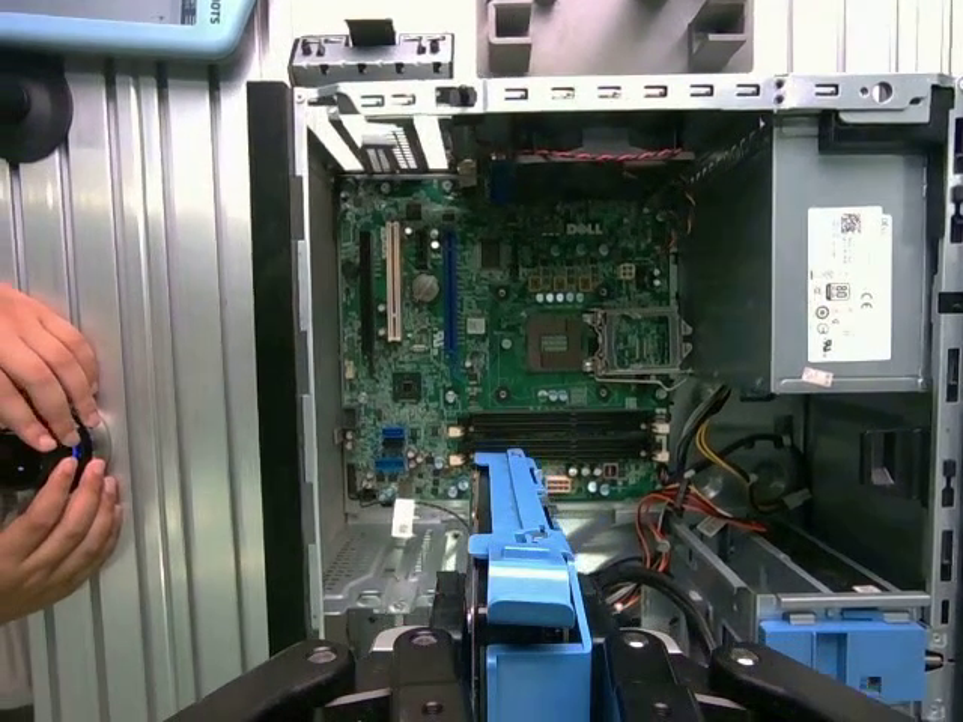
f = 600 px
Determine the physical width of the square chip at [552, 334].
Probably around 4.1 centimeters.

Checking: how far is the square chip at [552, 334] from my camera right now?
Estimated at 44.1 centimeters.

